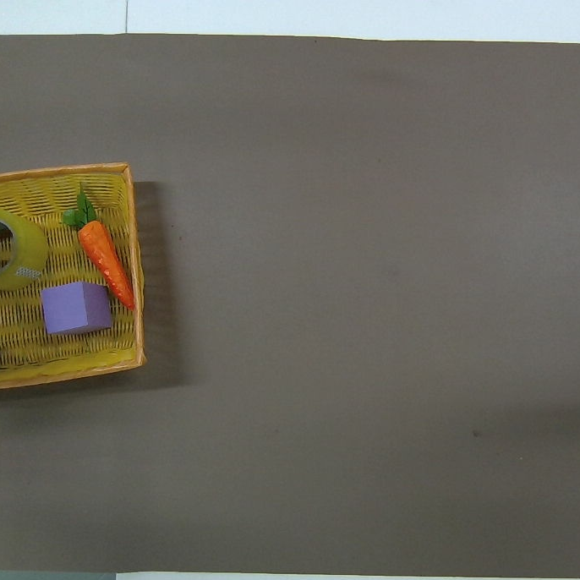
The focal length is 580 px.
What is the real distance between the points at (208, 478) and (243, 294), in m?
0.270
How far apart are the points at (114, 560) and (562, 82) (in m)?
0.955
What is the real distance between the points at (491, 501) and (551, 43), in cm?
69.3
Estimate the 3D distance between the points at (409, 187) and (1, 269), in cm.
60.1
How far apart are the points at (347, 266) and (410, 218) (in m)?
0.119
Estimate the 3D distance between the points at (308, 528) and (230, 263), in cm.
39.9
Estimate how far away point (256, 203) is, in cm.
86.8
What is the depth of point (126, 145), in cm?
87.5
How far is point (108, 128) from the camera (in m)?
0.876
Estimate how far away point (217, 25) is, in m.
0.890
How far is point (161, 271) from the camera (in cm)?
85.3
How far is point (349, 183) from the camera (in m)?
0.872
